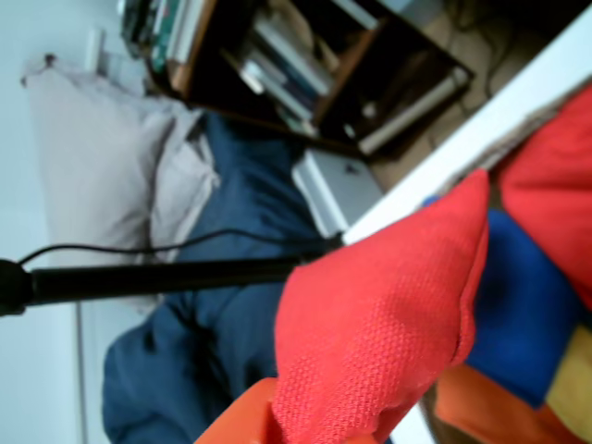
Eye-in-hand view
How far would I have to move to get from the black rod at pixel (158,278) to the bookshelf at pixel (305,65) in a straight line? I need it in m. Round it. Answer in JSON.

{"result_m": 0.48}

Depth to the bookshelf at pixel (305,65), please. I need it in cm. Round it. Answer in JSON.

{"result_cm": 57}

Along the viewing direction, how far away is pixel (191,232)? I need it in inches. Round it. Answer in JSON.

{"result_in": 31}

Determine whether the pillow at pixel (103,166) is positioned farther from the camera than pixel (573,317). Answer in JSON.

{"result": true}

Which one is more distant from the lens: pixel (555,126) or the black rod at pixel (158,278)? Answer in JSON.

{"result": "black rod at pixel (158,278)"}

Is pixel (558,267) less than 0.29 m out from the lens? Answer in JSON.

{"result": true}

